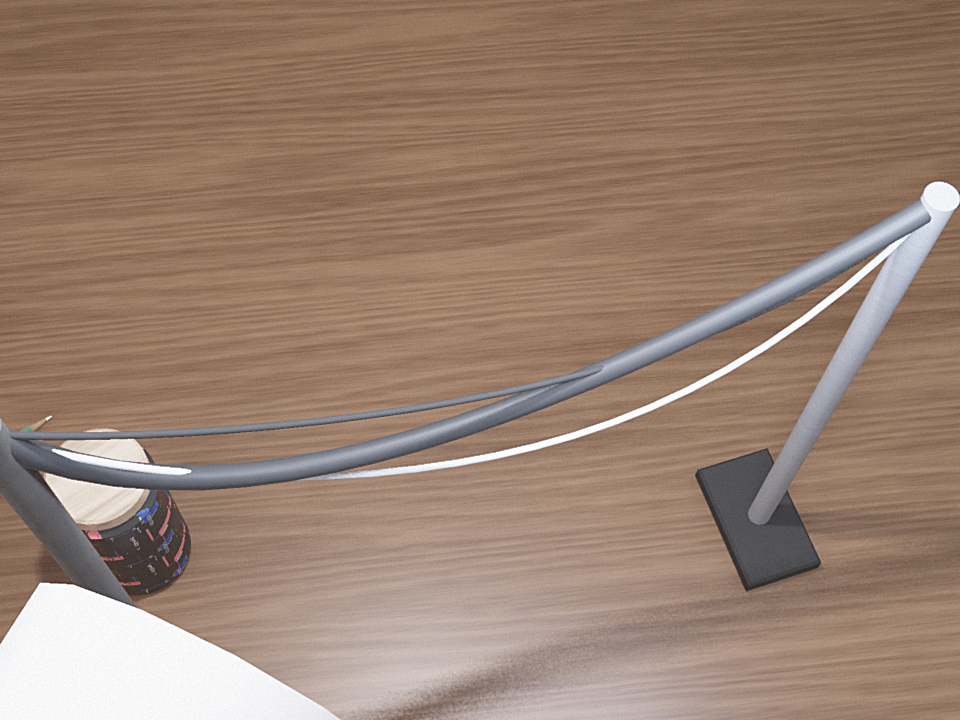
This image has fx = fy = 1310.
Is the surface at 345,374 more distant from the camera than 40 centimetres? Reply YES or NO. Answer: YES
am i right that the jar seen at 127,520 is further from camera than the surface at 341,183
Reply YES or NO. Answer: NO
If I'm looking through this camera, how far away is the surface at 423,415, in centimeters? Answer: 97.9 centimetres
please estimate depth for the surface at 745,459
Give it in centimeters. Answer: 95.1 centimetres
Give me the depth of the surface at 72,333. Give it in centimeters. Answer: 100.6 centimetres
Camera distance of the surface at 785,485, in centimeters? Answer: 86.3 centimetres
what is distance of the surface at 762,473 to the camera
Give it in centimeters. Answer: 94.6 centimetres
